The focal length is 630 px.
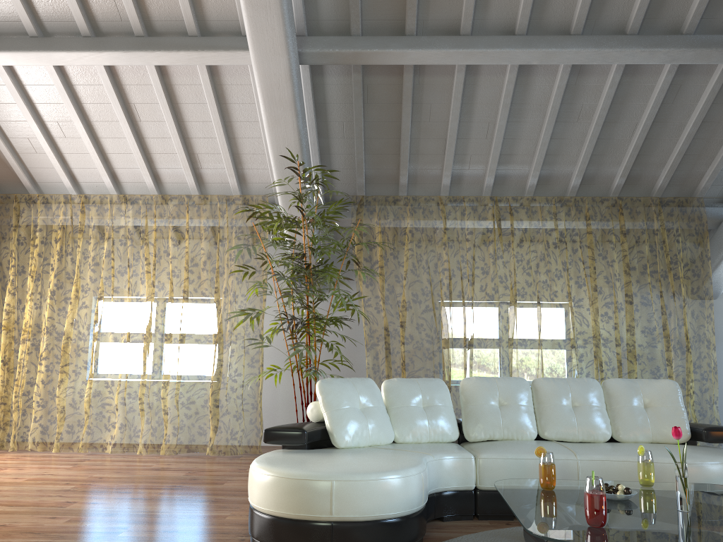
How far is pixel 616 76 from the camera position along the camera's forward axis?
5.16 meters

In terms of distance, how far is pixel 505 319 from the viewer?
38.5 ft

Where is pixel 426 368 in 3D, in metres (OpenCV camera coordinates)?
(1.22, 1.83, 11.78)

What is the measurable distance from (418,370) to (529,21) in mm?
7867

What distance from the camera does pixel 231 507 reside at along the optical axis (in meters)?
3.80

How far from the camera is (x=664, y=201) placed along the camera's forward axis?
1147 cm

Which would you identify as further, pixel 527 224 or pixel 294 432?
pixel 527 224

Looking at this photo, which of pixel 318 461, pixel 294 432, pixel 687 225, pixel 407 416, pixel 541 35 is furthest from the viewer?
pixel 687 225

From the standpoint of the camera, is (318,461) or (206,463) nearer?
(318,461)

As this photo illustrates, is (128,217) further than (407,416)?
Yes

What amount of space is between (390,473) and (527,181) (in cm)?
412

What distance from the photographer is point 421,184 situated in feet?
20.9

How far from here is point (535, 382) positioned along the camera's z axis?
4214 millimetres

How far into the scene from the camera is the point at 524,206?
38.9ft

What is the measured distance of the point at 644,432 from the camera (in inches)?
158

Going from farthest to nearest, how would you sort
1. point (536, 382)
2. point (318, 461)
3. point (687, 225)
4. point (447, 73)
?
point (687, 225) > point (447, 73) > point (536, 382) > point (318, 461)

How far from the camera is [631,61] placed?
15.8 feet

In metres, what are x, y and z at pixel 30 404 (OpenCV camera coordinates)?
(-7.57, 3.04, 14.32)

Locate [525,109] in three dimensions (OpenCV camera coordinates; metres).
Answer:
(1.45, -1.43, 5.53)

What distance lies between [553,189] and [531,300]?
538 centimetres

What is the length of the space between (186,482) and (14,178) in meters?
3.86

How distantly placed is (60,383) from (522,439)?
20.4 meters

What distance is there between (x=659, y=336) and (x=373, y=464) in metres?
9.19
